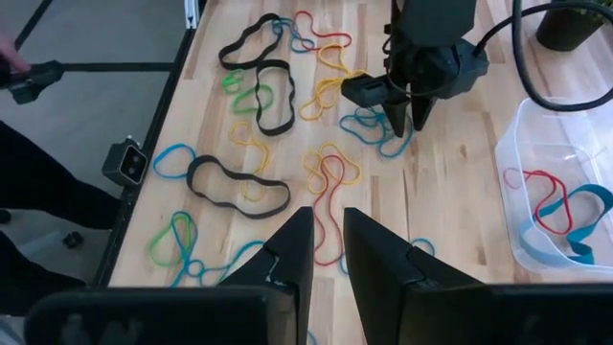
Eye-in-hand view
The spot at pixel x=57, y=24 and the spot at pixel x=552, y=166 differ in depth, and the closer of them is the spot at pixel x=552, y=166.
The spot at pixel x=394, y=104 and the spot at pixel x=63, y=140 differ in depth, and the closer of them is the spot at pixel x=394, y=104.
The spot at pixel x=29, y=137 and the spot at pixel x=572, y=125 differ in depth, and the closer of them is the spot at pixel x=572, y=125.
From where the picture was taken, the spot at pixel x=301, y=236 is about 0.082 metres away.
